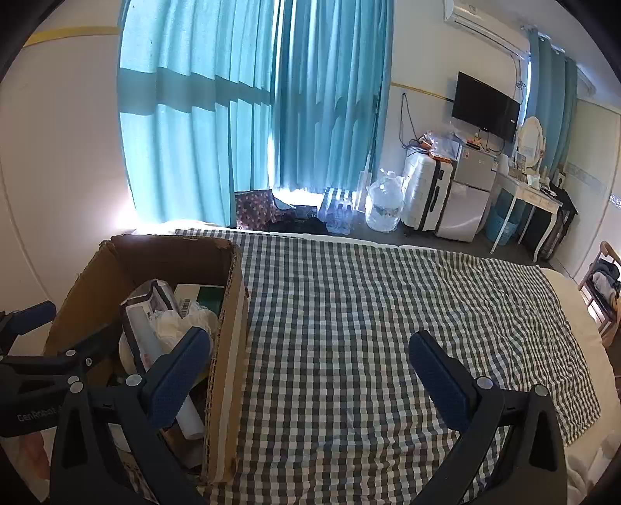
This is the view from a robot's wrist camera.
Give a pixel on the white suitcase, and its distance along the optical axis in cm.
(425, 194), 154.5cm
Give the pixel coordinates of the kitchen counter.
Kitchen counter not found.
Which is closer to the camera if you compare the spot at pixel (358, 448) and the green-checked cloth @ (369, 330)?
spot at pixel (358, 448)
Locate the open cardboard box and estimate the distance from the camera (cm).
(229, 311), 23.7cm
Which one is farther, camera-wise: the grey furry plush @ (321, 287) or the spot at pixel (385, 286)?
Not in frame.
